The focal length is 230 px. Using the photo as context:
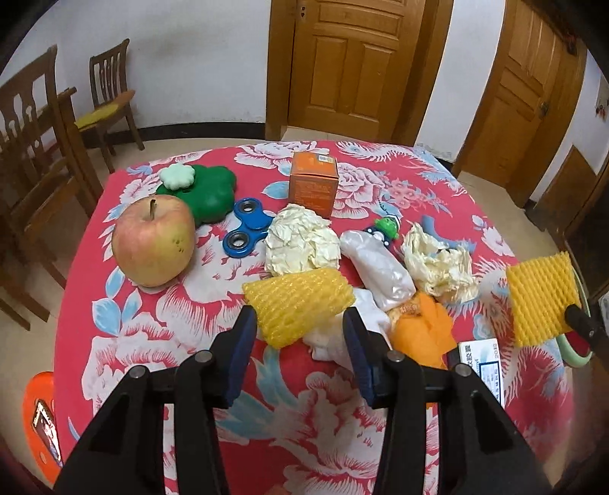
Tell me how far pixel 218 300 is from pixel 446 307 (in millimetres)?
198

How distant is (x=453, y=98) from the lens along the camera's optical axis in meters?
0.970

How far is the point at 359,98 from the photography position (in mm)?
1323

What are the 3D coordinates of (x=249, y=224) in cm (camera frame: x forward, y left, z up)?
(20.9, 4.8, 2.5)

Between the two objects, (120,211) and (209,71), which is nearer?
(120,211)

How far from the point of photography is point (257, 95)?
3.925 feet

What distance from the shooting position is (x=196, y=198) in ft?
0.678

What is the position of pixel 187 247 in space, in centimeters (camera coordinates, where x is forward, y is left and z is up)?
(15.8, 8.5, 0.3)

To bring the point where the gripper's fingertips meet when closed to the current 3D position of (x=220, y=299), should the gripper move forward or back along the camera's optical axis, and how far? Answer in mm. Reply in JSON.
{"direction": "forward", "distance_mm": 43}

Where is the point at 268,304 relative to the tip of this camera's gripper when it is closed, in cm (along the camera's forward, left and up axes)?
(0.4, 1.9, 0.4)

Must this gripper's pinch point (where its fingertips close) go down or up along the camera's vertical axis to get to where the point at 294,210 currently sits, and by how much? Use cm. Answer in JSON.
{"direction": "up", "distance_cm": 6.4}

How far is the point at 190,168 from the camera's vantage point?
0.709 ft

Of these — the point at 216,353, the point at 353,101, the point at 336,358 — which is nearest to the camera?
the point at 216,353

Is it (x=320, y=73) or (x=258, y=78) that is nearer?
(x=258, y=78)

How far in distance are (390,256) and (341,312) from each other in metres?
0.061

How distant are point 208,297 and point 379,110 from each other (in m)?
1.678

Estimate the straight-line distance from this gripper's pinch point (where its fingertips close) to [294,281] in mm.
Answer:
20

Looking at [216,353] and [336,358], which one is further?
[336,358]

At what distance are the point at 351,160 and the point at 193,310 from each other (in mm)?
280

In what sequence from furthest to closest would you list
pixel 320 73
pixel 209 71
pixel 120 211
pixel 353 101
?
1. pixel 353 101
2. pixel 320 73
3. pixel 209 71
4. pixel 120 211

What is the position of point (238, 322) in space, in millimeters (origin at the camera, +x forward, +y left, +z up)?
(102, 29, -32)

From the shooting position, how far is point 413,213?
25.5 cm

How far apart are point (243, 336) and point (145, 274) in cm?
10.0

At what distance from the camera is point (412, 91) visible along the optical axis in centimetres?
109.4

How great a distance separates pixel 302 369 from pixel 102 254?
0.763 feet

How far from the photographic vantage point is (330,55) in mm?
1121

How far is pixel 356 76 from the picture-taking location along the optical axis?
120.5 cm
